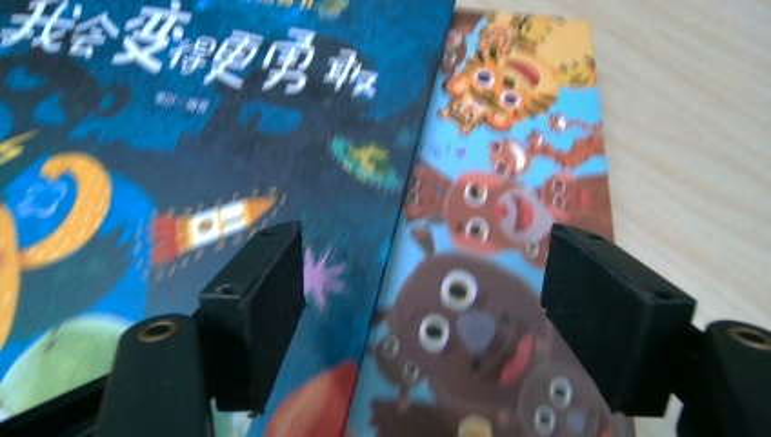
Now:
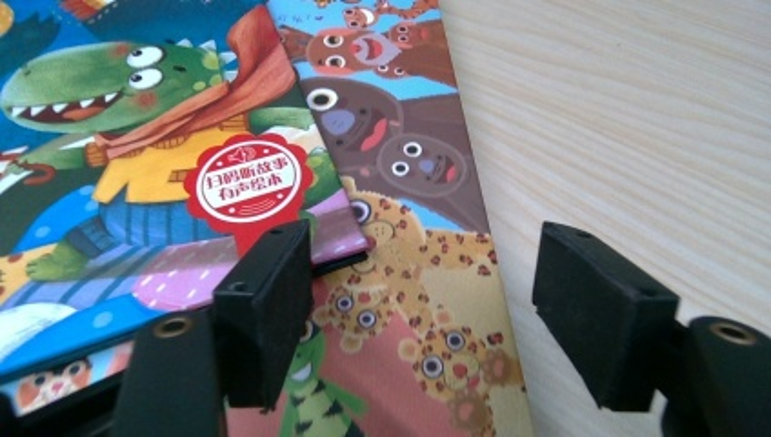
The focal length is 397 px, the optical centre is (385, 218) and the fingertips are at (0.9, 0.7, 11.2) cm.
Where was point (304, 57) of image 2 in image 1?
[441, 215]
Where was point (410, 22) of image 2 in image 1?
[568, 175]
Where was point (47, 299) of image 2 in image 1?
out of view
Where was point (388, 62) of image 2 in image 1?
[539, 240]
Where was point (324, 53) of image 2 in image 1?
[465, 213]
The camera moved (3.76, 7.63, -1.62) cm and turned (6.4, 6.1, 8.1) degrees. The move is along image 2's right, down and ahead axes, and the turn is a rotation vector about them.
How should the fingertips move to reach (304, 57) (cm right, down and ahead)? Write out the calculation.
Same point in image 1: (441, 215)
Lens distortion: small
With the camera's turn undone = (441, 215) rotated by (-6.4, -6.1, -8.1) degrees = (401, 254)
Parallax in y = 254 - 57 = 197 px
Pixels from centre = 254 - 218 = 36 px
Depth = (focal length × move down - pixels from centre × move ahead) / parallax = (397 × 7.63 - 36 × (-1.62)) / 197 = (3029.11 - (-58.32)) / 197 = 3087.43 / 197 = 15.7 cm
Right of the camera = (x - centre x) × depth / focal length = (304 - 385) × 15.7 / 397 = -3.2 cm
Down from the camera = (y - centre y) × depth / focal length = (57 - 218) × 15.7 / 397 = -6.4 cm
From the fingertips = (right, down, depth) - fingertips = (-3.2, -6.4, 15.7) - (0.9, 0.7, 11.2) = (-4.1, -7.1, 4.5) cm
Would closing now pinch that exact spot? no
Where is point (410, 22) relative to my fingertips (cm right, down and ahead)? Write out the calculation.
Same point in image 1: (568, 175)
Lens distortion: small
With the camera's turn undone = (568, 175) rotated by (-6.4, -6.1, -8.1) degrees = (513, 199)
Parallax in y = 199 - 22 = 177 px
Pixels from centre = 199 - 218 = -19 px
Depth = (focal length × move down - pixels from centre × move ahead) / parallax = (397 × 7.63 - (-19) × (-1.62)) / 177 = (3029.11 - 30.78) / 177 = 2998.33 / 177 = 16.9 cm
Right of the camera = (x - centre x) × depth / focal length = (410 - 385) × 16.9 / 397 = 1.1 cm
Down from the camera = (y - centre y) × depth / focal length = (22 - 218) × 16.9 / 397 = -8.3 cm
From the fingertips = (right, down, depth) - fingertips = (1.1, -8.3, 16.9) - (0.9, 0.7, 11.2) = (0.2, -9.0, 5.7) cm
Would closing now pinch that exact spot? no
